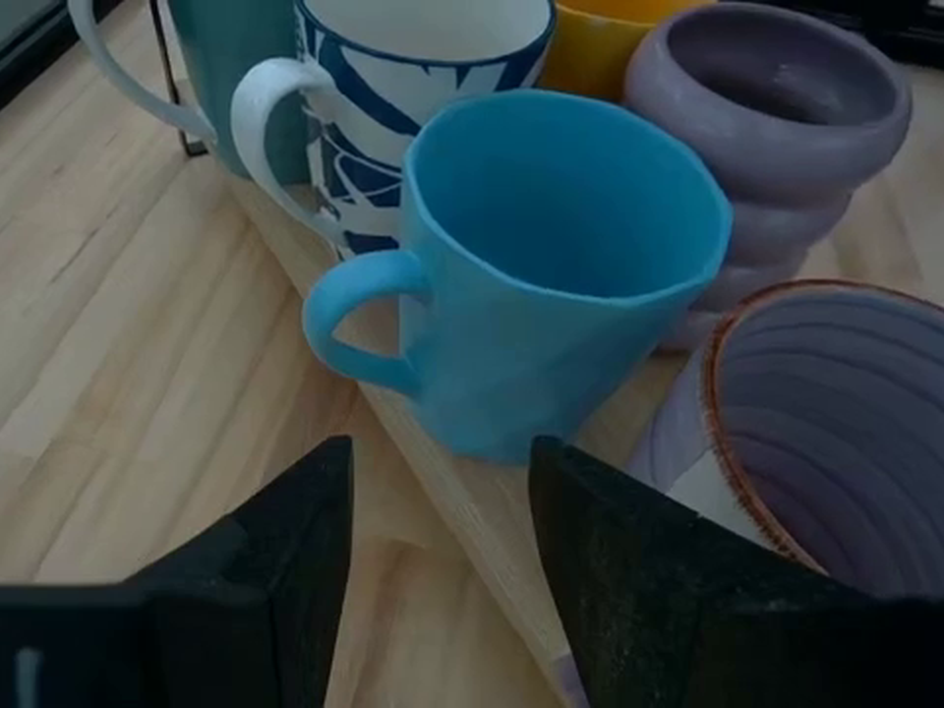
Q1. If I wanted my jaws lined up with the bright blue mug at <547, 256>, how far would I slide sideways?
A1. Right by 43 millimeters

Q2. By how much should the gripper move forward to bring its tips level with the bright blue mug at <547, 256>?
A2. 126 millimeters

Q3. Seen from my wrist camera, is the bright blue mug at <547, 256> above or below my line, and how far?
A3. Up by 13 millimeters

